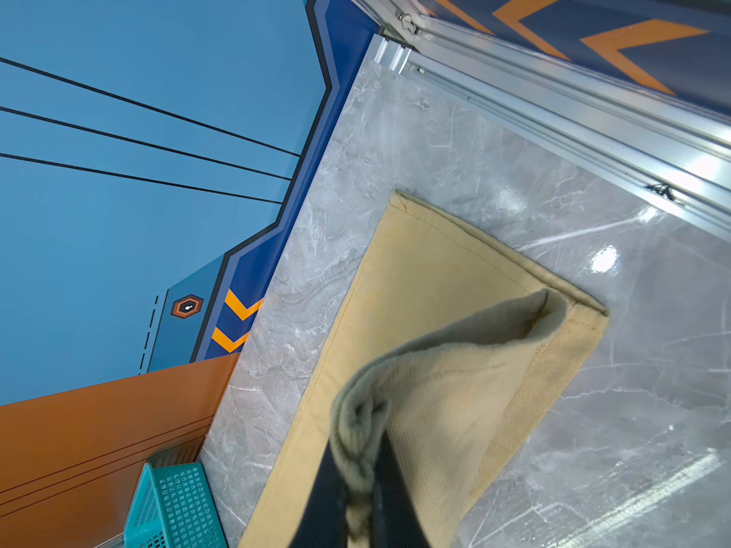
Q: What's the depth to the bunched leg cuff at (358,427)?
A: around 79 mm
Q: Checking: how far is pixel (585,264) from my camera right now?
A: around 235 mm
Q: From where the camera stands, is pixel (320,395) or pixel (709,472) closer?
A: pixel (709,472)
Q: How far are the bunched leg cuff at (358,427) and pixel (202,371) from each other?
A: around 612 mm
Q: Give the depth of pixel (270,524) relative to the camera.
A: around 524 mm
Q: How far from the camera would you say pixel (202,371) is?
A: around 587 mm
